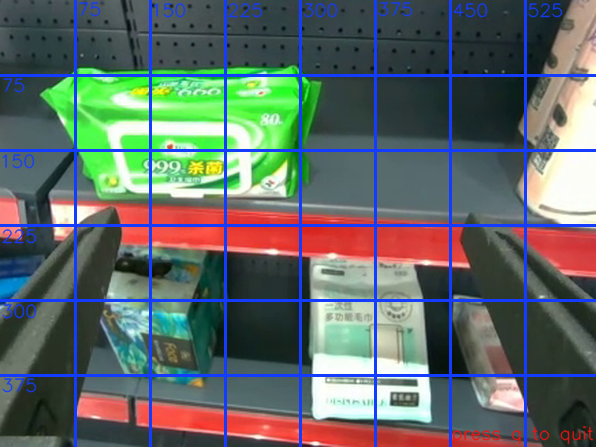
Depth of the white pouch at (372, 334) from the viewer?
67.8 centimetres.
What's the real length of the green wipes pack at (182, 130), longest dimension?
19.5 centimetres.
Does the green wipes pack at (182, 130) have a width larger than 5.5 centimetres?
Yes.
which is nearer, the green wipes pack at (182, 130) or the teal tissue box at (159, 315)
The green wipes pack.
